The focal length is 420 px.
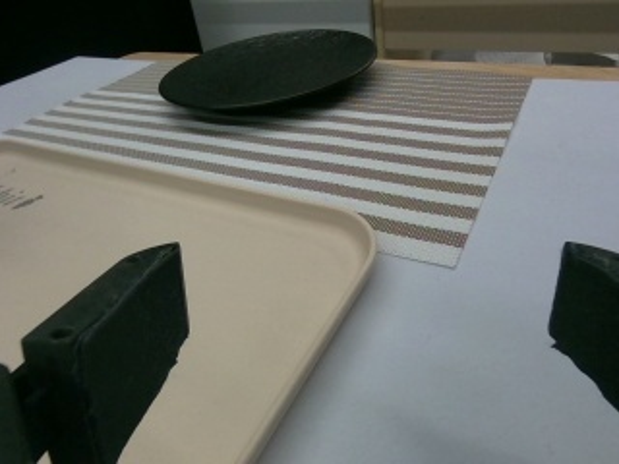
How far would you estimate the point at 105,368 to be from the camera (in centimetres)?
6.7

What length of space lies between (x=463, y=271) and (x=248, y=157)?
0.178 m

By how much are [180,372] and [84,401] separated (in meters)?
0.111

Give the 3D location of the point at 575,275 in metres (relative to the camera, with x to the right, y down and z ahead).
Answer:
(0.057, 0.009, 0.087)

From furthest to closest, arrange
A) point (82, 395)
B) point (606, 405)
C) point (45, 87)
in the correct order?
point (45, 87), point (606, 405), point (82, 395)

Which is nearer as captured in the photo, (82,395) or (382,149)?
(82,395)

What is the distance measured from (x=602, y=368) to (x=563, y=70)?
15.64 inches

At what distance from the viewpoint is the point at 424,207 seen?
0.230m

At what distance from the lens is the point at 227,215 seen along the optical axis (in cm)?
24.8

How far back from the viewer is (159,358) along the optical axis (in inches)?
3.37

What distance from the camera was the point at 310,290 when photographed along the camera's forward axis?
0.192m

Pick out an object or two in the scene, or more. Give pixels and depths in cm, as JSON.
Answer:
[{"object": "black plate", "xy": [267, 64], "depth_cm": 43.5}]

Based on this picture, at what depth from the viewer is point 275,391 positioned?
15.6 cm

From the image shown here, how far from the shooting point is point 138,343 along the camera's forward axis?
3.03 inches

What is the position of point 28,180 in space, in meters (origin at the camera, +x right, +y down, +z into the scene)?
(-0.211, -0.039, 0.326)

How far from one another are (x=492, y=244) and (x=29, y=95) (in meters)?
0.557

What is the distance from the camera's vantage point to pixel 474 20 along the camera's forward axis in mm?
1251

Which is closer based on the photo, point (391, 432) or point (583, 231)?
point (391, 432)
